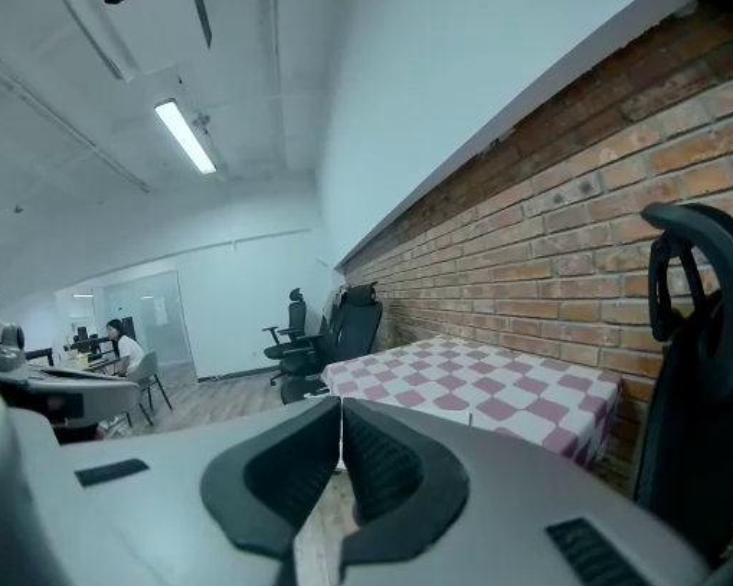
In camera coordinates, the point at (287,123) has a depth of 6.8 ft.
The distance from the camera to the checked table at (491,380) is 1.8 ft.
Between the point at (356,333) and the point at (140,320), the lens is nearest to the point at (356,333).
